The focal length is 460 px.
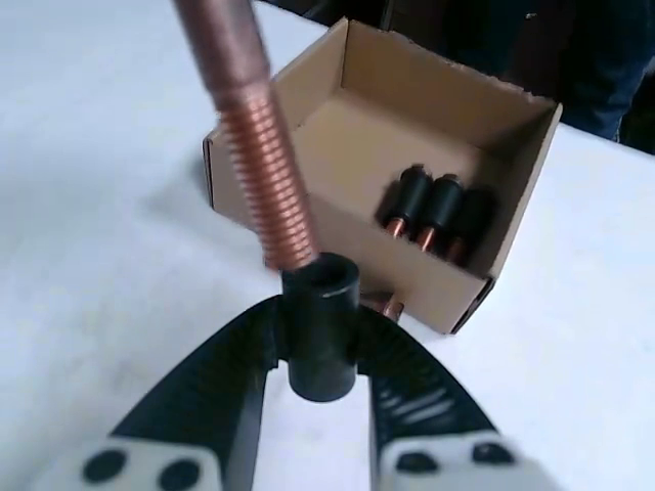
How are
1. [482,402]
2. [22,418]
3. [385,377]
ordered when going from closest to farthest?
[385,377], [22,418], [482,402]

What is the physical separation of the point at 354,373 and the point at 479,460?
0.187 feet

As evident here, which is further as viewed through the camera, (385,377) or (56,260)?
(56,260)

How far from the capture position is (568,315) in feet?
0.84

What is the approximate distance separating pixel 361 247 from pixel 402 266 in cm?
2.2

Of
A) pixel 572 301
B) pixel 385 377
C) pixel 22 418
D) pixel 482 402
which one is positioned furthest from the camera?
pixel 572 301

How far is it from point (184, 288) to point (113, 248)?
0.149ft

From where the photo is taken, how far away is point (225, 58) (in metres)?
0.06

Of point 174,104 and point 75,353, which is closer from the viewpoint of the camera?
point 75,353

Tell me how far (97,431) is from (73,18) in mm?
320

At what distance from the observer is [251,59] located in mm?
63

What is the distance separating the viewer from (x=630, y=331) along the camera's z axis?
0.26 metres

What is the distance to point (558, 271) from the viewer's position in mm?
276

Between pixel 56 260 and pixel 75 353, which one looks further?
pixel 56 260

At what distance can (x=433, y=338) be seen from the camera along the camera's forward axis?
0.24 meters

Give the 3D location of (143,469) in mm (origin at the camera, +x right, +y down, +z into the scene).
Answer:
(-30, 35, 72)

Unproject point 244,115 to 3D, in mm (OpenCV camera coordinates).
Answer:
(-13, -19, 65)

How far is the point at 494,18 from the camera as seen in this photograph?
83.6 cm

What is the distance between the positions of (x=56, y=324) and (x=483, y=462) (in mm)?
205

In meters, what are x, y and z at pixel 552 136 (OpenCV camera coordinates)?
(0.124, -0.063, 0.268)

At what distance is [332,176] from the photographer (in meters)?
0.29

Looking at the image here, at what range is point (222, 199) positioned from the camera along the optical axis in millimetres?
253

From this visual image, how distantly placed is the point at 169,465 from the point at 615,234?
31.1 centimetres
